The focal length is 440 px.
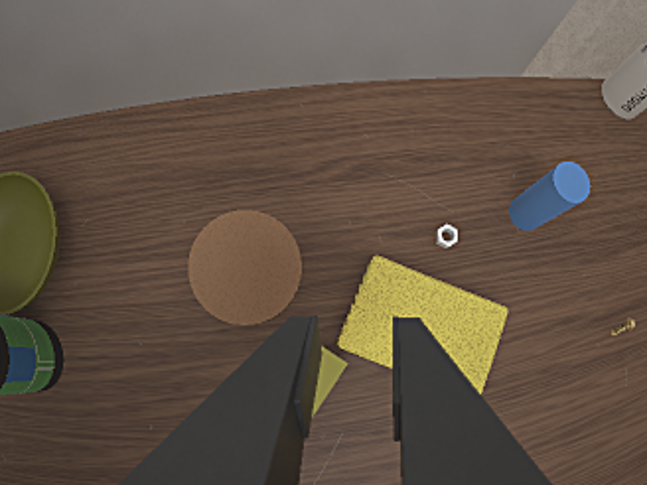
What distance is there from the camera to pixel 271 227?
1.126 feet

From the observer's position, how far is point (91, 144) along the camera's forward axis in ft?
1.178

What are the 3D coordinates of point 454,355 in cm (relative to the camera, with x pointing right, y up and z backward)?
(8.8, -8.0, -29.2)

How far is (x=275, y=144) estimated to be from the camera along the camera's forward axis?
1.191ft

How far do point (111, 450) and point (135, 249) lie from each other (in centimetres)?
16.3

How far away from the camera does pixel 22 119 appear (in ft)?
2.682

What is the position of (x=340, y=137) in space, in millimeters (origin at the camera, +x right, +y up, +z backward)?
(13, 88, -366)

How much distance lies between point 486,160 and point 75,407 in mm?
407

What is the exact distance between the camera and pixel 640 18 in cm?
86.7

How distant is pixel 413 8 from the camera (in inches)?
26.24

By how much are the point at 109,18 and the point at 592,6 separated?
1.150 meters

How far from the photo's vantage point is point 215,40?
70.0cm

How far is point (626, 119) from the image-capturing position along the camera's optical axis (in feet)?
1.239
